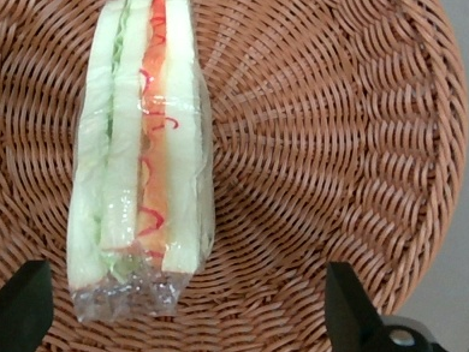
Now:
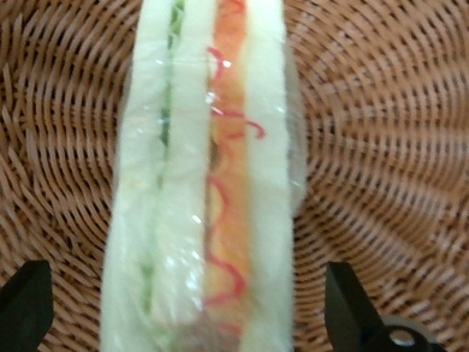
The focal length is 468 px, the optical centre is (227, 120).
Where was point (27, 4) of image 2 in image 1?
[4, 47]
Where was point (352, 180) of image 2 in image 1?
[267, 169]
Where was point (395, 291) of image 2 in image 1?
[313, 259]
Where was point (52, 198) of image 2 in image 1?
[29, 203]
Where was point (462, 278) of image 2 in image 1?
[359, 241]
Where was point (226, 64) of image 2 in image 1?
[151, 79]
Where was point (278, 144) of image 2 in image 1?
[188, 131]
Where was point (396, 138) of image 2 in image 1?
[296, 134]
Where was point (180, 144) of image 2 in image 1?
[119, 134]
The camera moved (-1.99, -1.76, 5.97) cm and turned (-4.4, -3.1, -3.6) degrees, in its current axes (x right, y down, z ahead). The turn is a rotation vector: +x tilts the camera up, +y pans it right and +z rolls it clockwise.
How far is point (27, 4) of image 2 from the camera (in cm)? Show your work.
Match in image 1: (4, 47)
Lens distortion: small
Corrected for the turn = (4, 47) rotated by (4.4, 3.1, 3.6) degrees = (37, -1)
Shift in x = 37 − 27 = 10 px
Pixels from centre = 37 − 227 = -190 px
Depth = (focal length × move right − pixels from centre × move ahead) / shift = (468 × (-1.99) − (-190) × 5.97) / 10 = (-931.32 − (-1134.3)) / 10 = 202.98 / 10 = 20.3 cm
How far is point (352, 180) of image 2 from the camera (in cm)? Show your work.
Match in image 1: (267, 169)
Lens distortion: small
Corrected for the turn = (267, 169) rotated by (4.4, 3.1, 3.6) degrees = (290, 136)
Shift in x = 290 − 352 = -62 px
Pixels from centre = 290 − 227 = 63 px
Depth = (focal length × move right − pixels from centre × move ahead) / shift = (468 × (-1.99) − 63 × 5.97) / (-62) = (-931.32 − 376.11) / (-62) = -1307.43 / (-62) = 21.1 cm
